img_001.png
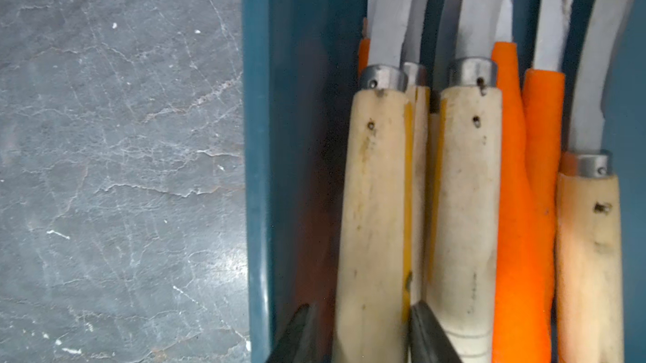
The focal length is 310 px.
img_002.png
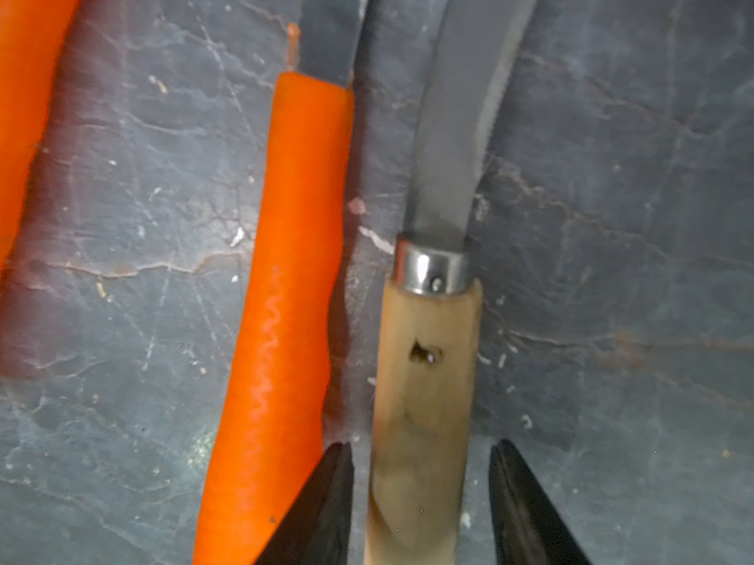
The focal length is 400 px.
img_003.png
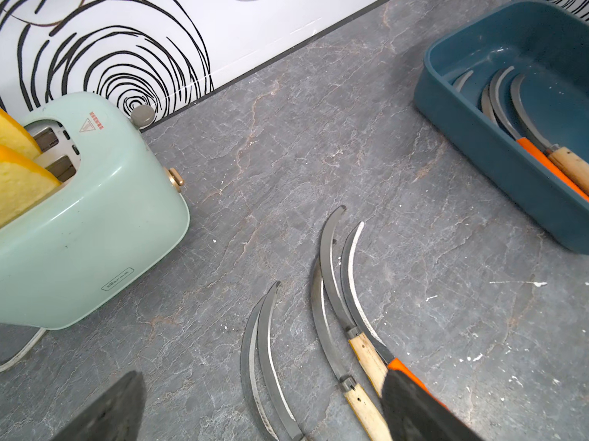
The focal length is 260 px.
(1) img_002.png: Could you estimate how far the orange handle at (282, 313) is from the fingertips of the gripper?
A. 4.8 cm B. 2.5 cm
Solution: A
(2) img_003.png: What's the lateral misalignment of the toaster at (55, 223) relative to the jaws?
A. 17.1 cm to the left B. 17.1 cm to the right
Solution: A
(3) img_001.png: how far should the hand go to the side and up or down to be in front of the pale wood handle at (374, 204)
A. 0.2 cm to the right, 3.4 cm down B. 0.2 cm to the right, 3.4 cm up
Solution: B
